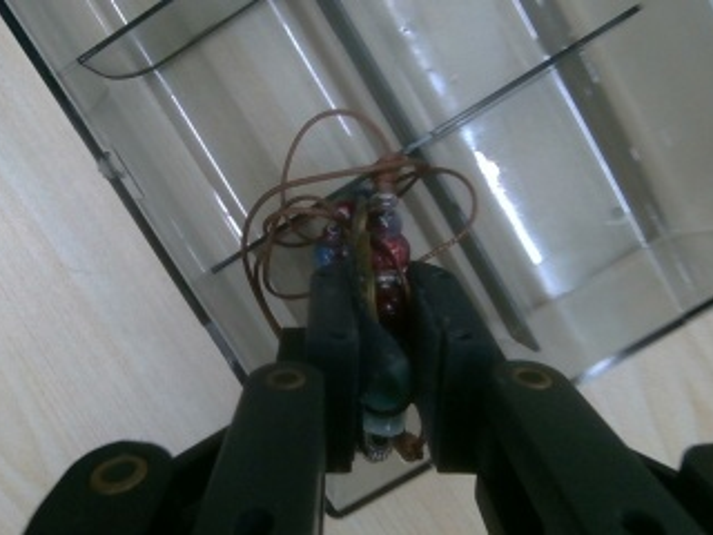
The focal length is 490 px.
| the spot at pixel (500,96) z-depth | 0.140m |
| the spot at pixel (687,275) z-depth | 0.150m |
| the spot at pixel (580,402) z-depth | 0.065m |
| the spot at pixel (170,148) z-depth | 0.139m |
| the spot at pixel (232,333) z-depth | 0.147m |
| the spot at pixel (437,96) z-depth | 0.139m |
